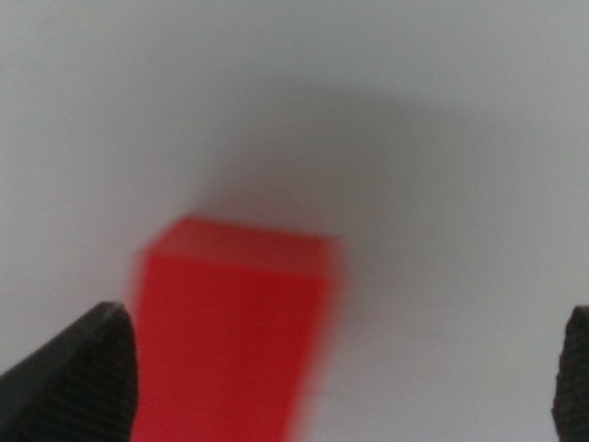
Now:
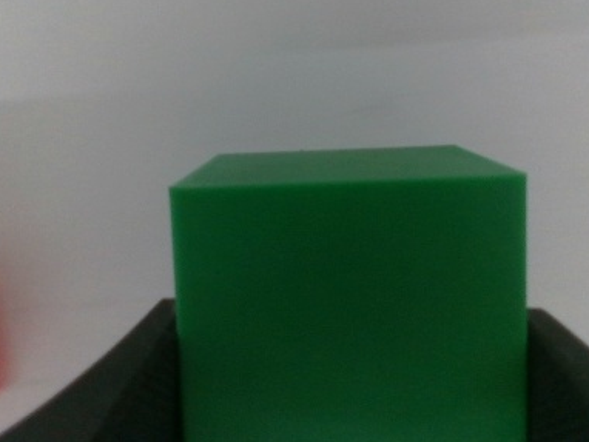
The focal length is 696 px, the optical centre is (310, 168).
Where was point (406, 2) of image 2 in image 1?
out of view
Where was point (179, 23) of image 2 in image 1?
out of view
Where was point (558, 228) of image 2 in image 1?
out of view
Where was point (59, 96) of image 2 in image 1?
[459, 116]
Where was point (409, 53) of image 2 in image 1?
out of view
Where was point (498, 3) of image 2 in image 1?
out of view
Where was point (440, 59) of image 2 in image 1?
out of view
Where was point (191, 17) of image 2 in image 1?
out of view
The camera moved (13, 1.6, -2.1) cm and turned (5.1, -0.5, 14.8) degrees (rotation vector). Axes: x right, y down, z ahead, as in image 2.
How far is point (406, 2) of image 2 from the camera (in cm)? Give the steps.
Same point in image 1: out of view, so can't triangulate
Depth ≈ 23.9 cm
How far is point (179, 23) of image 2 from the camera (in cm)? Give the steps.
Same point in image 1: out of view, so can't triangulate
Depth ≈ 23.8 cm
